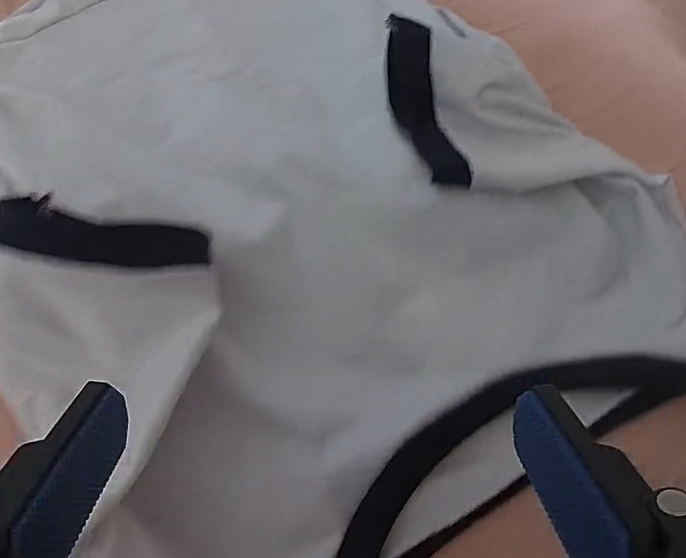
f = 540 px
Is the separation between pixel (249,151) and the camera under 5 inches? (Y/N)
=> N
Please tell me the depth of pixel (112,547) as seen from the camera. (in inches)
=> 6.6 inches
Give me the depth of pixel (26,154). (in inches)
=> 9.9 inches
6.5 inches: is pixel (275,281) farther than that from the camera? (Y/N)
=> Y
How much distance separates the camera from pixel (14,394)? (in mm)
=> 188 millimetres
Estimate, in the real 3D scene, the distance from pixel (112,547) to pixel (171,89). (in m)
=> 0.233 metres
